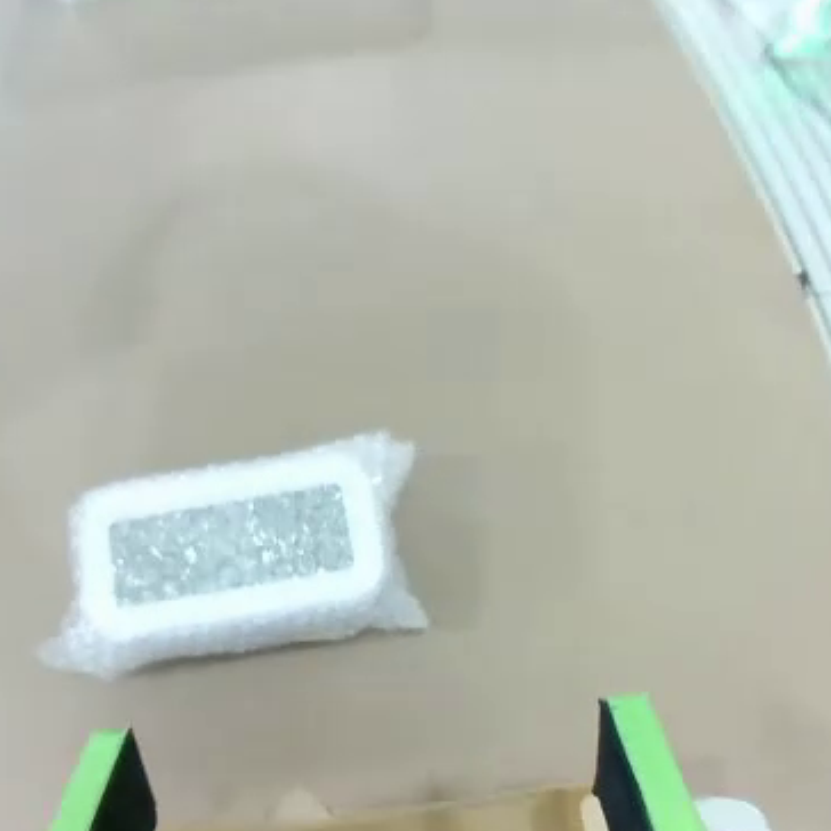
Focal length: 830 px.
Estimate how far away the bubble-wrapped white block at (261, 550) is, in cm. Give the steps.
True span ≈ 14.7 cm
Edges: (77, 579), (393, 531)
Apparent span = √((393 − 77)² + (579 − 531)²) = 320 px
Distance = focal length × true span ÷ apparent span = 830 × 14.7 ÷ 320 = 38.1 cm
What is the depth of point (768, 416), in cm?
44.0
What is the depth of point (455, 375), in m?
0.45
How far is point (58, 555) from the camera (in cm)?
42.9
